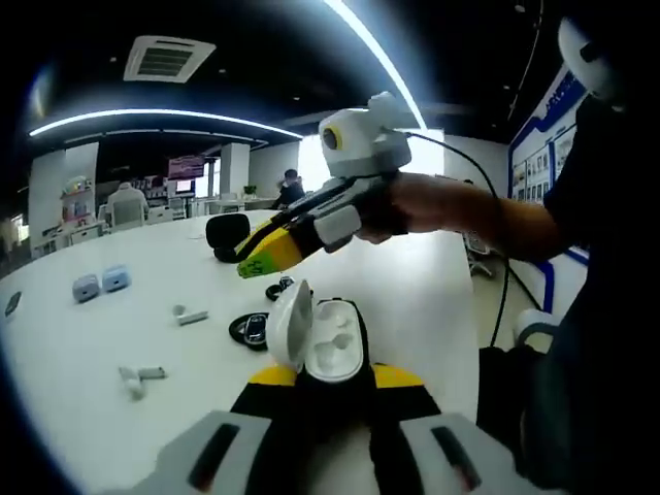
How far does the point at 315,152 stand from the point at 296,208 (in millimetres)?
5673

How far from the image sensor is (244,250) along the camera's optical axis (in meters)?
0.188

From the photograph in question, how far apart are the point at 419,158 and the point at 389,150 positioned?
4.588 m

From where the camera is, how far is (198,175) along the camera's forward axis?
2484 mm

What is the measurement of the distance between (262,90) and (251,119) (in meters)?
1.289

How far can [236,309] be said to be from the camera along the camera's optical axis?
182 millimetres

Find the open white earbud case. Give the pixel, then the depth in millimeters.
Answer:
(320, 345), 91 millimeters

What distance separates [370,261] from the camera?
1.136 ft

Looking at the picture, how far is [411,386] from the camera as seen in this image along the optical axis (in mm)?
77

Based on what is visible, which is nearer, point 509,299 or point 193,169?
point 509,299

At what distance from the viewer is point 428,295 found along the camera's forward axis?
0.231 m

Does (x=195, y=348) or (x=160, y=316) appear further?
(x=160, y=316)

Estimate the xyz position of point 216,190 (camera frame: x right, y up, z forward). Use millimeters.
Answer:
(-3542, 2096, 5553)

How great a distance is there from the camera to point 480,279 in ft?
7.194

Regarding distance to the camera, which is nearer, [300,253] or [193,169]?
[300,253]

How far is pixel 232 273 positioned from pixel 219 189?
6557 mm

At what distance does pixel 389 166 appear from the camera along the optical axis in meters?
0.170

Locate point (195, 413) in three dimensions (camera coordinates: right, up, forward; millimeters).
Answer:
(-73, -80, 75)
